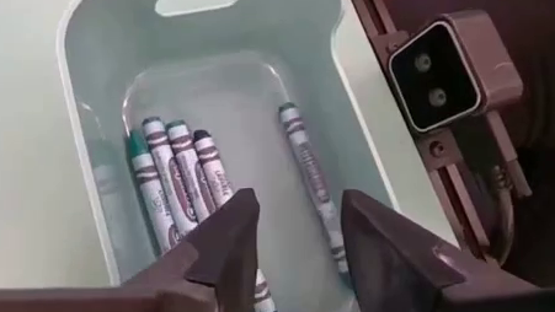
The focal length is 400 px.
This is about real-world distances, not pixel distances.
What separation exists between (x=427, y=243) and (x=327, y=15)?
0.13 m

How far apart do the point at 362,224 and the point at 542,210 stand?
19.23 inches

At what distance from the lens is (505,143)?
18.2 centimetres

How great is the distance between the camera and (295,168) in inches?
7.90

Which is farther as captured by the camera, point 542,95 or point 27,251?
point 542,95

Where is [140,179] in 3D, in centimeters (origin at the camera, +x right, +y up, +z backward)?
(-5.7, -1.0, -16.5)

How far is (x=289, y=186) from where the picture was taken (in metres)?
0.20

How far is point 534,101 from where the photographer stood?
47.6cm

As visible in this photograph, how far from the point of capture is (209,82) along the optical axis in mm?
199

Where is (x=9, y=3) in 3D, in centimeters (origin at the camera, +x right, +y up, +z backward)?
(-13.0, 7.4, -18.4)

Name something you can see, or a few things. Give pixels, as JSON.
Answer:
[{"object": "clear tray", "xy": [83, 75]}]

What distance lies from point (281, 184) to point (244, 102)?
4.6 centimetres

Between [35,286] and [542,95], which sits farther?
[542,95]

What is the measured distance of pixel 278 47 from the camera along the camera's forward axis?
20.5 cm

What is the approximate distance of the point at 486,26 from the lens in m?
0.18

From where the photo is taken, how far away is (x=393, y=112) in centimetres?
21.5

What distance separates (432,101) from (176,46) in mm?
125
